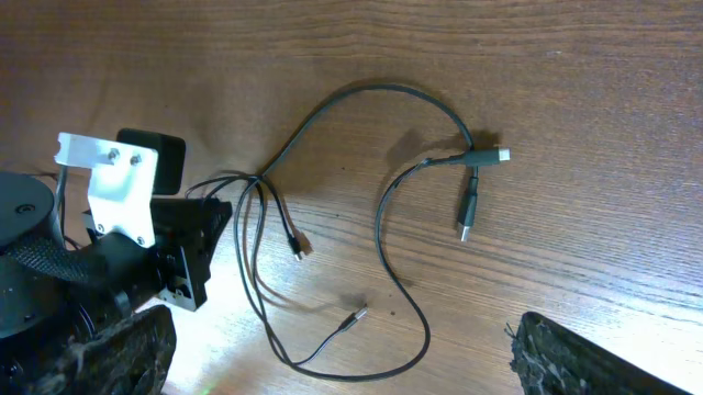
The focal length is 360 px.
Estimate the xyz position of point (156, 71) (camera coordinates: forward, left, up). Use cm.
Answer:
(37.5, 20.3, 13.2)

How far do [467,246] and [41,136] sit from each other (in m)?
0.57

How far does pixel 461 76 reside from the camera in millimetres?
259

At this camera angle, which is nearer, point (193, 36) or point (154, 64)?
point (193, 36)

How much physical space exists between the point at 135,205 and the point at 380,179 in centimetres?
18.3

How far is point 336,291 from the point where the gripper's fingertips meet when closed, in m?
0.26

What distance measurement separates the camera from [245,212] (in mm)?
373

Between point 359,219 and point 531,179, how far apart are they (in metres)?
0.14

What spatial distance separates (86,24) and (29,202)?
0.33 m

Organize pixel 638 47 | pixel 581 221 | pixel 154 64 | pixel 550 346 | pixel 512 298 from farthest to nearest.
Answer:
pixel 154 64, pixel 512 298, pixel 581 221, pixel 638 47, pixel 550 346

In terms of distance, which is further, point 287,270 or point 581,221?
point 287,270

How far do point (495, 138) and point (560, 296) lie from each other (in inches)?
5.12

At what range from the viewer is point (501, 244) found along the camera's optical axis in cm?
27.6

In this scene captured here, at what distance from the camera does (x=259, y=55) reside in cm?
32.1

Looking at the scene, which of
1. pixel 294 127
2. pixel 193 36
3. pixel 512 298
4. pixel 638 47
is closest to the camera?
pixel 638 47

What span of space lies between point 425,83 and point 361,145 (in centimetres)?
7.1

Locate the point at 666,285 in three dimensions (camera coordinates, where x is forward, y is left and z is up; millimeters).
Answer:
(239, -215, -61)

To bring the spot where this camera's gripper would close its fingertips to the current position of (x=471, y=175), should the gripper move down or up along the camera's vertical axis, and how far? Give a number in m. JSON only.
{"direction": "up", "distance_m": 0.051}

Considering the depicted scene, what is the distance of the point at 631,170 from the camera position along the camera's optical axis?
9.13 inches

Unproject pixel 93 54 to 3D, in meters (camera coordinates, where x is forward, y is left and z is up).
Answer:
(0.407, 0.293, 0.164)

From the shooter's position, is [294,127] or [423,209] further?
[294,127]

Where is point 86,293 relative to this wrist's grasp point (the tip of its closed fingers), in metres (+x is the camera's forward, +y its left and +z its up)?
(0.116, 0.157, -0.023)

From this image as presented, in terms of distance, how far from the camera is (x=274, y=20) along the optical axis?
0.31 m

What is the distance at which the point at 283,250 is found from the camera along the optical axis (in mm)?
365

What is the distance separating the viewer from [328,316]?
1.190 feet

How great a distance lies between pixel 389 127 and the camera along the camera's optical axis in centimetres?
29.0

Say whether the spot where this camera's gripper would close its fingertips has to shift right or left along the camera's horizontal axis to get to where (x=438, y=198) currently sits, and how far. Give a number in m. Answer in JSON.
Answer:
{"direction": "right", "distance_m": 0.073}
